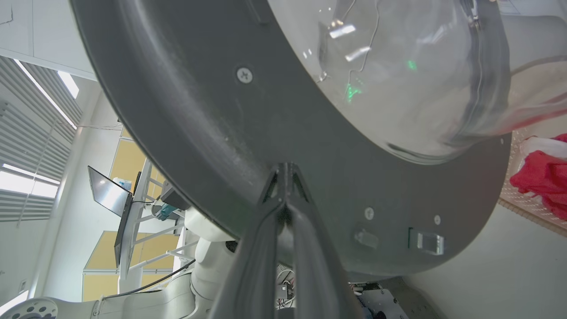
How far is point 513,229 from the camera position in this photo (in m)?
0.43

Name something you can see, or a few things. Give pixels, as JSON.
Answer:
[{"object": "glass bowl", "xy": [398, 66]}]

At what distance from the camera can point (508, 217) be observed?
439 mm
